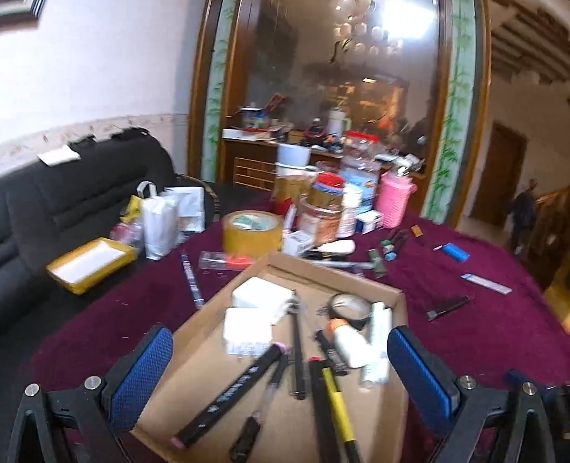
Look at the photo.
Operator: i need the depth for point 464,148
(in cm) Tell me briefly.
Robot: Along the camera's viewing axis, point 464,148 is 120.1 centimeters out.
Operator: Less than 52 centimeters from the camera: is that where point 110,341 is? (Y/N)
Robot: Y.
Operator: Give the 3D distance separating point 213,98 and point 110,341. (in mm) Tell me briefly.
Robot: In the real scene, point 213,98 and point 110,341 are separated by 1707 millimeters, point to point.
